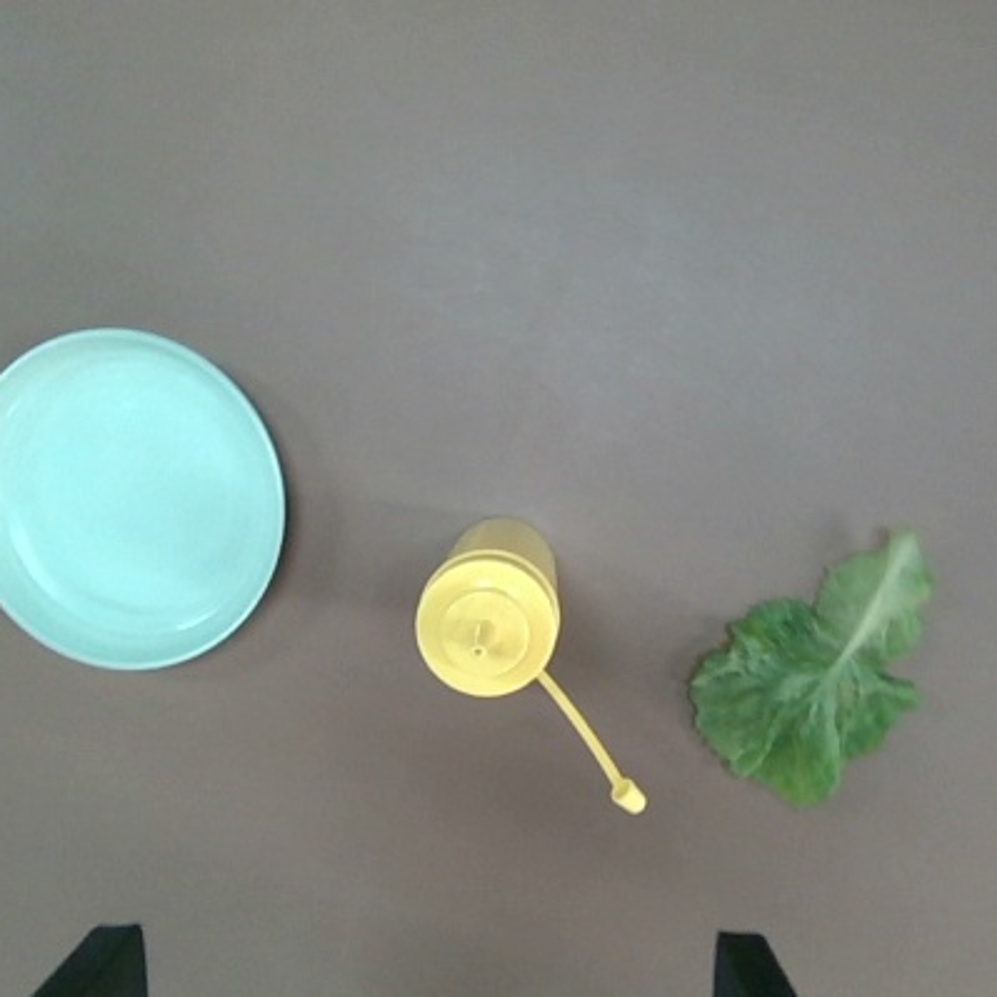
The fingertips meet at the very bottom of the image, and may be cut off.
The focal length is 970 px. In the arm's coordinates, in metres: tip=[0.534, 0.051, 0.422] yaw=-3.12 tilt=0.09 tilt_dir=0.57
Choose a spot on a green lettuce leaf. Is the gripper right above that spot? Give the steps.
Green lettuce leaf: at (793, 698)
Spot straight below the gripper: (516, 648)
Gap right in the image ≈ 0.153 m
Gap up in the image ≈ -0.062 m
Image right, in the arm's axes = (cos(yaw), sin(yaw)) = (cos(-3.12), sin(-3.12)) = (-1.000, -0.022)
Image up, in the arm's axes = (-sin(yaw), cos(yaw)) = (0.022, -1.000)
Move = gap right * image right + gap up * image up = 0.153 * (-1.000, -0.022) + (-0.062) * (0.022, -1.000) = (-0.154, 0.059) m
New position = tip + move = (0.534, 0.051) + (-0.154, 0.059) = (0.380, 0.110) m
Distance to move = sqrt((-0.154)^2 + 0.059^2) = 0.165 m
Lined up (within 0.02 m)? 0.165 >= 0.02, so no
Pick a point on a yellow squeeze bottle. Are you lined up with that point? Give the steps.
Yellow squeeze bottle: at (488, 610)
Spot straight below the gripper: (516, 648)
Gap right in the image ≈ -0.012 m
Gap up in the image ≈ 0.016 m
Image right, in the arm's axes = (cos(yaw), sin(yaw)) = (cos(-3.12), sin(-3.12)) = (-1.000, -0.022)
Image up, in the arm's axes = (-sin(yaw), cos(yaw)) = (0.022, -1.000)
Move = gap right * image right + gap up * image up = -0.012 * (-1.000, -0.022) + 0.016 * (0.022, -1.000) = (0.012, -0.016) m
New position = tip + move = (0.534, 0.051) + (0.012, -0.016) = (0.546, 0.035) m
Distance to move = sqrt(0.012^2 + (-0.016)^2) = 0.02000 m
Lined up (within 0.02 m)? 0.02000 >= 0.02, so no
